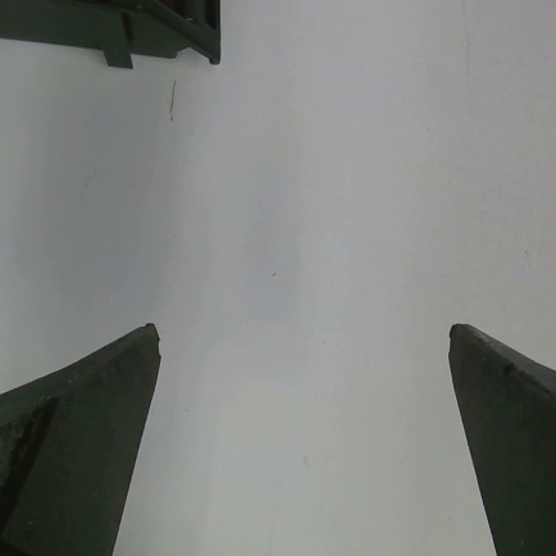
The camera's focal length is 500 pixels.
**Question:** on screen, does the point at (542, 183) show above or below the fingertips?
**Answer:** above

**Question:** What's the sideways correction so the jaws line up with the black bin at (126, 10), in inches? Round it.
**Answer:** left: 3 in

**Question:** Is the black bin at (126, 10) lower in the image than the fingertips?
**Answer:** no

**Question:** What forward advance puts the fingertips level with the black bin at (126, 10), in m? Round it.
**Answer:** 0.17 m

